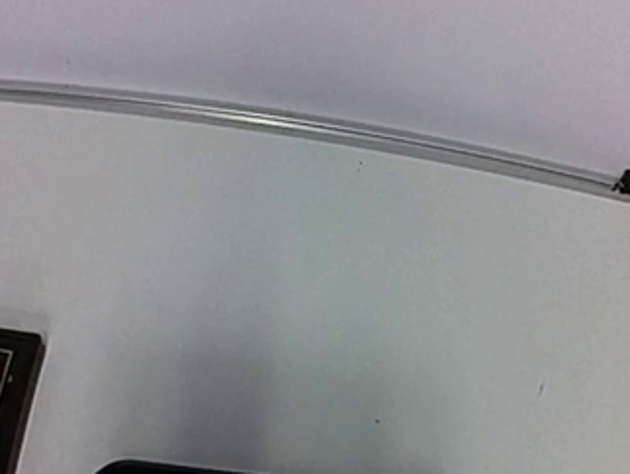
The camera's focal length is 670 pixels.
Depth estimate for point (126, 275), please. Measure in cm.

Depth: 40.6 cm.

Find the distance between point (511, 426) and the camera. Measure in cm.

Around 37.9 cm.

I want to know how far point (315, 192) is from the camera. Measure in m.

Estimated at 0.478 m.

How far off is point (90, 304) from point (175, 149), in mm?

Around 143 mm.

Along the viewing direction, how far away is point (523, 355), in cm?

Depth: 41.5 cm.

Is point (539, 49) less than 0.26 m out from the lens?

No.

